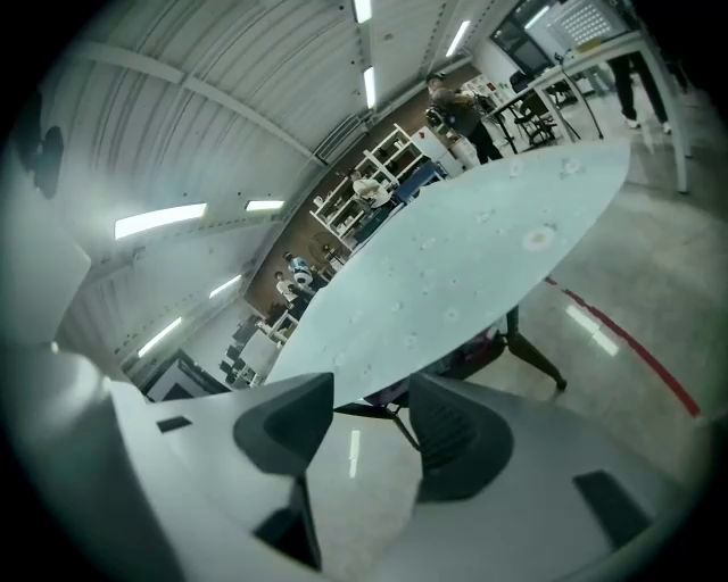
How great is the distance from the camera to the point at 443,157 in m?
3.369

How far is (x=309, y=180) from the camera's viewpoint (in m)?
4.199

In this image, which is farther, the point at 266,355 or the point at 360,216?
the point at 360,216

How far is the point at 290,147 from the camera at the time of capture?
255.5 cm

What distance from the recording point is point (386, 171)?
11.705 feet

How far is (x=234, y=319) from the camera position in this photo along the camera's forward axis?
500.1cm

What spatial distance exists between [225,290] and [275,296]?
1710 millimetres

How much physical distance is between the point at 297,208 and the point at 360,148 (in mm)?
2422

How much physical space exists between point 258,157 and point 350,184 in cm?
242.8

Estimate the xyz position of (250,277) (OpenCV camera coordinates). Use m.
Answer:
(-4.288, -0.416, 5.425)

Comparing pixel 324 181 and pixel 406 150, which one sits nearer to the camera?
pixel 406 150

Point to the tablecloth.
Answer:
(455, 284)

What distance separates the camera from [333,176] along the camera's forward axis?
4.156 meters

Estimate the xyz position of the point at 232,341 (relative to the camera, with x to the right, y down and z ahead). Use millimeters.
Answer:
(-4504, 1704, 4604)

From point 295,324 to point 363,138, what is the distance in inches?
190.92

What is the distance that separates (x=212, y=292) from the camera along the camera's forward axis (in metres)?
3.416

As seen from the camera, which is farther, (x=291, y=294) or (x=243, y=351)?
(x=291, y=294)

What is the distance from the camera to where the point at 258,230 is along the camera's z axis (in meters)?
4.176
